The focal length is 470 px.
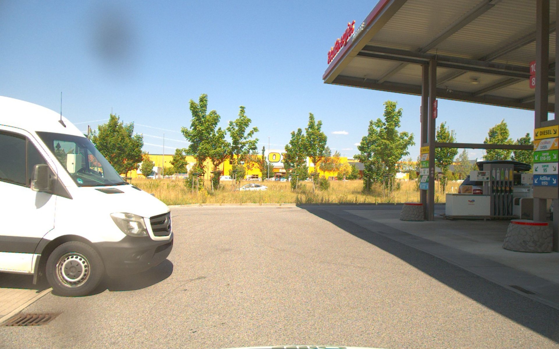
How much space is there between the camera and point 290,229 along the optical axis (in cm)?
1393

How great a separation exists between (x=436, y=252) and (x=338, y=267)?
287 cm

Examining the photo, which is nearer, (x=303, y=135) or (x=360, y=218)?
(x=360, y=218)

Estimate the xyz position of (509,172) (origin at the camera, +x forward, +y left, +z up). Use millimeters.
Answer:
(17324, -8313, -19)

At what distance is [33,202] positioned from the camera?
6.07 meters

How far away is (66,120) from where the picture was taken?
7.24 meters

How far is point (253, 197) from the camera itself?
102ft

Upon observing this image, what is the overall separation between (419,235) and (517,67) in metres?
8.41

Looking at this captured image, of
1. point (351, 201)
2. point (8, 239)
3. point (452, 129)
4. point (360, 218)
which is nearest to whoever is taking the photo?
point (8, 239)

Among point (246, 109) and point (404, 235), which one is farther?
point (246, 109)

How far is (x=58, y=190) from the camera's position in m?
6.13

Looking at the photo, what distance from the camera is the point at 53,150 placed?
253 inches

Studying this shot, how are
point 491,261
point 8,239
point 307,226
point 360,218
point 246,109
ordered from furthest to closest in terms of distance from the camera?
point 246,109 → point 360,218 → point 307,226 → point 491,261 → point 8,239

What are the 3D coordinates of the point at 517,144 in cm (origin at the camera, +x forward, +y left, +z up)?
(1721, -853, 96)

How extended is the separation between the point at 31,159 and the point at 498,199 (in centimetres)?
1583

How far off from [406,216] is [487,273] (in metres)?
9.24

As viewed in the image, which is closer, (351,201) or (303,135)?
(351,201)

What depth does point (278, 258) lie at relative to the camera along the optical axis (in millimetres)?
8780

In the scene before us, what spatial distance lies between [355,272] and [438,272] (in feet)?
4.50

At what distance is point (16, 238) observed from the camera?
604cm

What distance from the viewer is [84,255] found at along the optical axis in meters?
6.08

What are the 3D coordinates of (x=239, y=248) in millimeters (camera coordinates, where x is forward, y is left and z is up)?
(9996, 949, -1557)

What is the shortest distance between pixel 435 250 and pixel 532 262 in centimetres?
191
